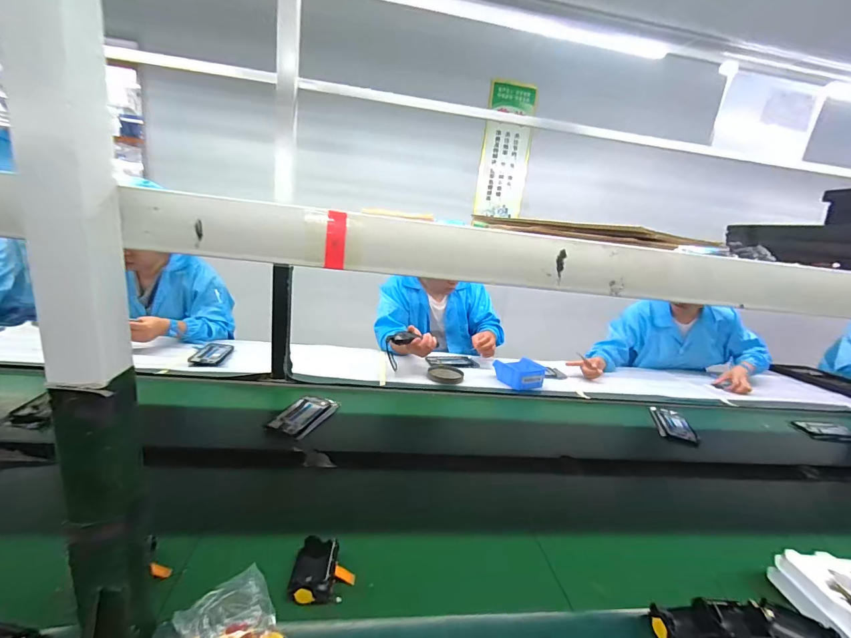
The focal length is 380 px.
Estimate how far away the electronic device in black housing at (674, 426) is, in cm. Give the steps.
Edge pixels: (649, 407), (698, 444)
Physical size: about 17.5 cm
Apparent size = sqrt((698 - 649)^2 + (444 - 407)^2) = 61 px
Distance = focal length * physical size / apparent size = 380 * 17.5 / 61 = 109.0 cm
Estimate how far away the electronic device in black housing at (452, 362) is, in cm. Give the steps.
Edge pixels: (426, 361), (477, 362)
Physical size: about 17.9 cm
Apparent size = sqrt((477 - 426)^2 + (362 - 361)^2) = 51 px
Distance = focal length * physical size / apparent size = 380 * 17.9 / 51 = 133.4 cm
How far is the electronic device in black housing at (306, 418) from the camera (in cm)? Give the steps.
Edge pixels: (265, 427), (338, 404)
Physical size: about 18.1 cm
Apparent size = sqrt((338 - 265)^2 + (427 - 404)^2) = 77 px
Distance = focal length * physical size / apparent size = 380 * 18.1 / 77 = 89.3 cm
